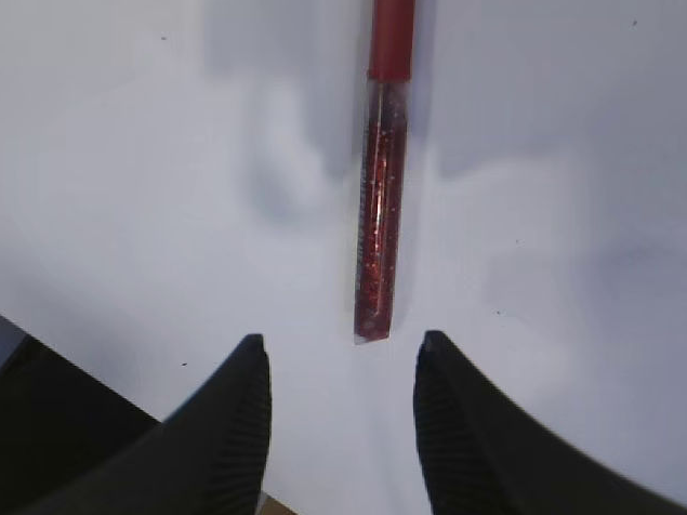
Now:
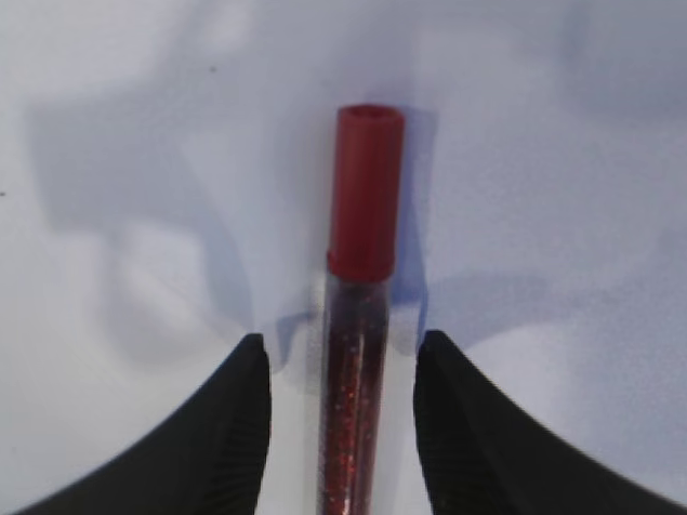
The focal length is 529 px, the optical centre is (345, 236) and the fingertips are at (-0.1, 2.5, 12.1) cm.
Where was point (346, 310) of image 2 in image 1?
[379, 102]
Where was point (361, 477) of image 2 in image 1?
[388, 247]
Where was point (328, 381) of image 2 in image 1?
[365, 163]
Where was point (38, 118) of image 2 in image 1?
out of view
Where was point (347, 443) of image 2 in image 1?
[378, 213]
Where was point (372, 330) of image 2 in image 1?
[396, 118]
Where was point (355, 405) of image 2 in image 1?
[385, 179]
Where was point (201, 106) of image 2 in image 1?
out of view
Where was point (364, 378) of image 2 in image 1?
[391, 158]
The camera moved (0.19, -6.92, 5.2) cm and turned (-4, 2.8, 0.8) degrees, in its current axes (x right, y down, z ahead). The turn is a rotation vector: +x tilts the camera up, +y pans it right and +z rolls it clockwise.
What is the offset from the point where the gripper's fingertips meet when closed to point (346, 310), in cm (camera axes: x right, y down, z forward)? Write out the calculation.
Match in image 1: (379, 102)
Lens distortion: small
Corrected for the turn = (379, 102) rotated by (4, -2.8, -0.8) degrees = (351, 62)
Shift in y = 62 - 310 = -248 px
Pixels from centre = 62 - 236 = -174 px
Depth = (focal length × move down - pixels from centre × move ahead) / shift = (529 × (-6.92) - (-174) × 5.2) / (-248) = (-3660.68 - (-904.8)) / (-248) = -2755.88 / (-248) = 11.1 cm
Right of the camera = (x - centre x) × depth / focal length = (346 - 345) × 11.1 / 529 = 0.0 cm
Down from the camera = (y - centre y) × depth / focal length = (310 - 236) × 11.1 / 529 = 1.6 cm
Offset = (right, down, depth) - fingertips = (0.0, 1.6, 11.1) - (-0.1, 2.5, 12.1) = (0.1, -0.9, -1.0) cm
Would closing now pinch that exact spot? maybe
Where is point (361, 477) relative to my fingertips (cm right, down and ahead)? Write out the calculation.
Match in image 1: (388, 247)
Lens distortion: small
Corrected for the turn = (388, 247) rotated by (4, -2.8, -0.8) degrees = (362, 210)
Shift in y = 210 - 477 = -267 px
Pixels from centre = 210 - 236 = -26 px
Depth = (focal length × move down - pixels from centre × move ahead) / shift = (529 × (-6.92) - (-26) × 5.2) / (-267) = (-3660.68 - (-135.2)) / (-267) = -3525.48 / (-267) = 13.2 cm
Right of the camera = (x - centre x) × depth / focal length = (361 - 345) × 13.2 / 529 = 0.4 cm
Down from the camera = (y - centre y) × depth / focal length = (477 - 236) × 13.2 / 529 = 6.0 cm
Offset = (right, down, depth) - fingertips = (0.4, 6.0, 13.2) - (-0.1, 2.5, 12.1) = (0.5, 3.5, 1.1) cm
Would closing now pinch that exact spot? no
